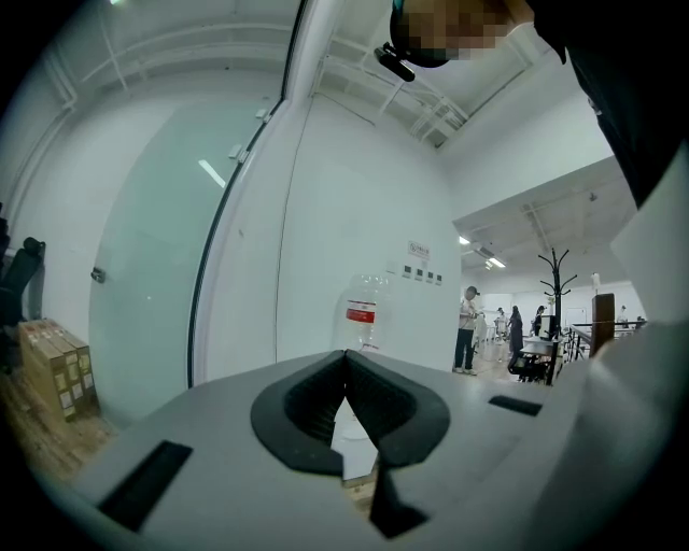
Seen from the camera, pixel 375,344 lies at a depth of 926 millimetres.
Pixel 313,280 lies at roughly 912 millimetres from the camera.
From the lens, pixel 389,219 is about 1157 millimetres away.
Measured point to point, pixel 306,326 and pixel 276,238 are 522 millimetres apart.
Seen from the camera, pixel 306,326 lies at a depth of 868 millimetres.
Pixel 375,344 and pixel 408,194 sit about 1229 millimetres from each other.
